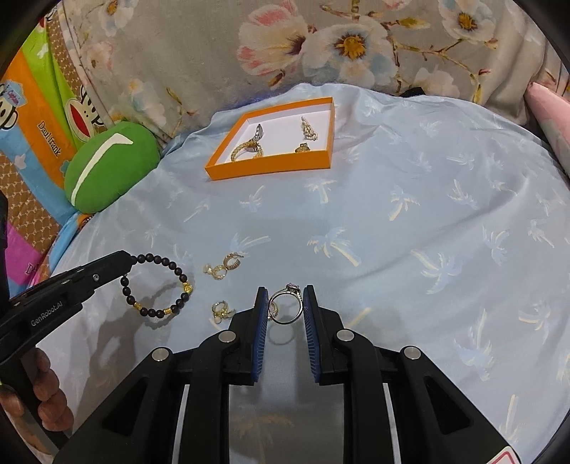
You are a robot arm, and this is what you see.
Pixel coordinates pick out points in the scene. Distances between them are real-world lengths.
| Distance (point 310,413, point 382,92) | 60 centimeters |
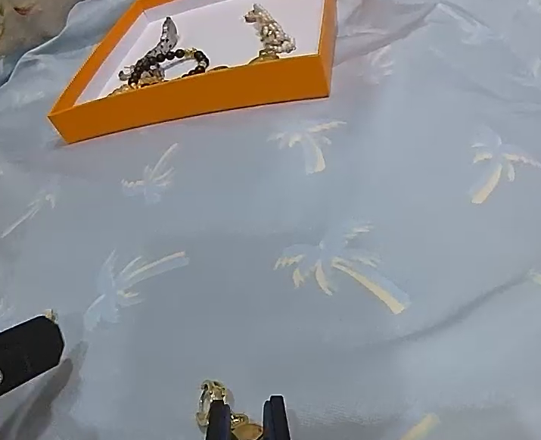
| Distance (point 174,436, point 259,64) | 21 centimeters |
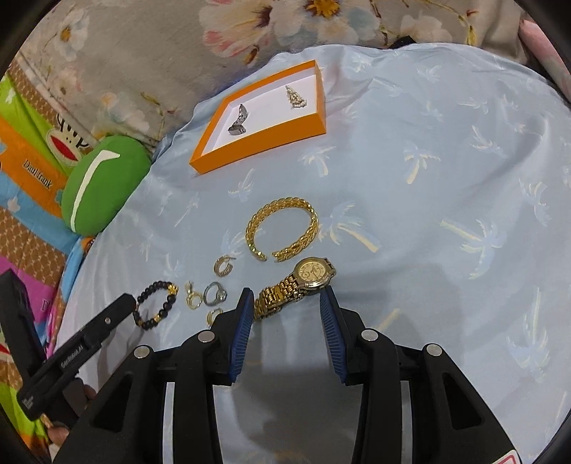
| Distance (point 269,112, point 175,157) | 25 centimeters |
